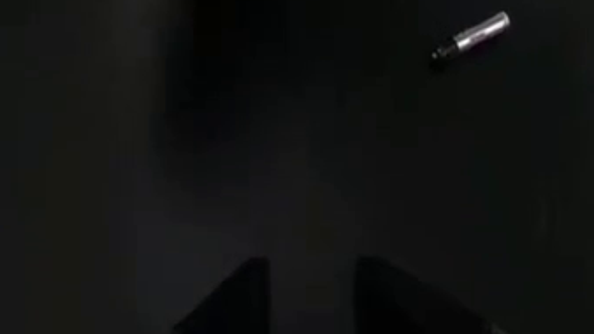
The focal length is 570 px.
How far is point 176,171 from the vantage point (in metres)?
0.275

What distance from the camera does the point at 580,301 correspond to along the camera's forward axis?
0.850ft

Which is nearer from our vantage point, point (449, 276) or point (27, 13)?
point (449, 276)

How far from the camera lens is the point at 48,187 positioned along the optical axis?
0.888 feet

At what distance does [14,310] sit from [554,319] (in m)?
0.242

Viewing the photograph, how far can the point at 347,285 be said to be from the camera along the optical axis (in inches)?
10.21

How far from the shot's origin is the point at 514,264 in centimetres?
26.4

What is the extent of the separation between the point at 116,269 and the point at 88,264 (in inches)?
0.55

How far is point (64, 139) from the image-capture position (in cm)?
27.9

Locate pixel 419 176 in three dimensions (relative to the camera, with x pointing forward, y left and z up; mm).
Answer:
(277, -57, -5)

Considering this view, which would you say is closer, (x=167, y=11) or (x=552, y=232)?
(x=552, y=232)

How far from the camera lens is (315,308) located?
255 millimetres

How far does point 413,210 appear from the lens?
10.69 inches

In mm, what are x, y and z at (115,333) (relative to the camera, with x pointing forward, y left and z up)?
(249, 82, -75)

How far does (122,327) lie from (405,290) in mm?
194

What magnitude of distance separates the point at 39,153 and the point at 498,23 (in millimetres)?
240
